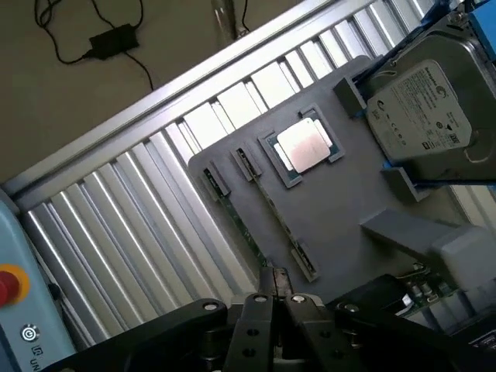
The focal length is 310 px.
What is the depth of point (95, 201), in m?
0.315
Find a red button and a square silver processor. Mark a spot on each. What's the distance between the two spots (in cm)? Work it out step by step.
Red button: at (12, 287), depth ≈ 26.3 cm
Square silver processor: at (305, 143), depth ≈ 28.5 cm
Offset in the image plane ≈ 28.9 cm
Depth offset = 28.5 - 26.3 = 2.2 cm
Distance = sqrt(offset in the image plane^2 + depth offset^2) = sqrt(28.9^2 + 2.2^2) = 29.0 cm
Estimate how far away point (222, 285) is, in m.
0.312
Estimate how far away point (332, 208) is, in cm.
30.0
